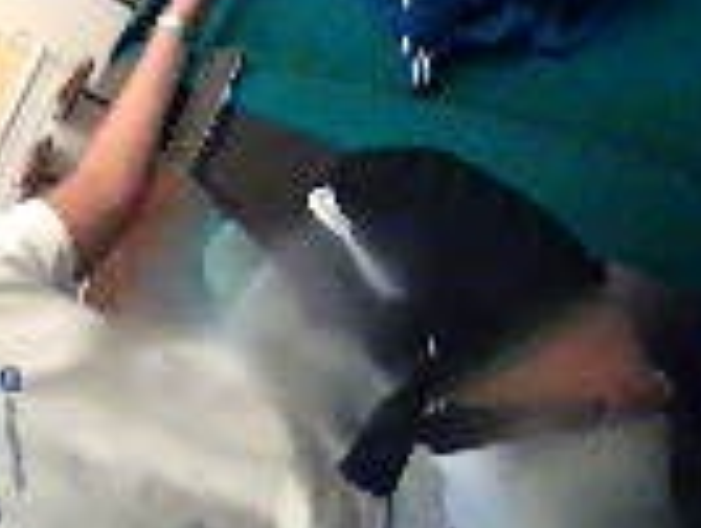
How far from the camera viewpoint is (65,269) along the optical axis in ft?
1.331

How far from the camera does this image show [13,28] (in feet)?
5.097

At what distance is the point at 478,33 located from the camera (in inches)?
9.75

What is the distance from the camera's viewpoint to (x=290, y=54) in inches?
16.84

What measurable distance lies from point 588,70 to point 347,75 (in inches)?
8.66

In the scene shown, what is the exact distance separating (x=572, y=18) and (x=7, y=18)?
2.767 meters

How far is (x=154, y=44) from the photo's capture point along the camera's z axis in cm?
44.4

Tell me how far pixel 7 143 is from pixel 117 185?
2.259 metres

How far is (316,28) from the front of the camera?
1.341 ft

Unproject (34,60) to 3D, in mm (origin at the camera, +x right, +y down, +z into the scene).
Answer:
(-1882, -1093, 1714)

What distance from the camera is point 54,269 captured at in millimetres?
391

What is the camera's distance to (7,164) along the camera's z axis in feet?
6.086

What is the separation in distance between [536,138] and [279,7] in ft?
1.358

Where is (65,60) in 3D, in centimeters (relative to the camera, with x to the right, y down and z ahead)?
(-175.3, -115.8, 186.6)

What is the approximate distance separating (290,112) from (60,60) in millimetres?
2500

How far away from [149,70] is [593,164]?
50.2cm

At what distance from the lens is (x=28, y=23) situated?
1.604 meters

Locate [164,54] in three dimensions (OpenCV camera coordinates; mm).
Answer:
(-242, -268, 447)
